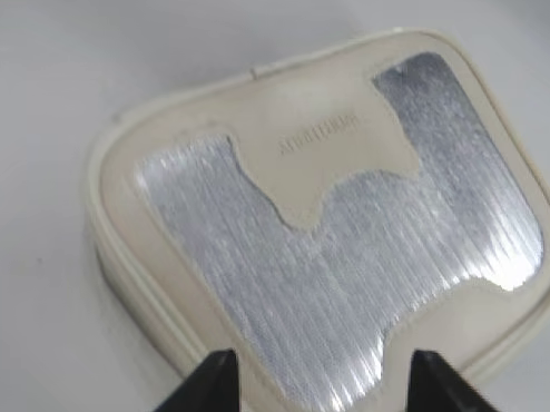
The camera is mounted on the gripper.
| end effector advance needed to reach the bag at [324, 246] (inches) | 3.6 |
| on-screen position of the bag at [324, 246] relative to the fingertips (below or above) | above |
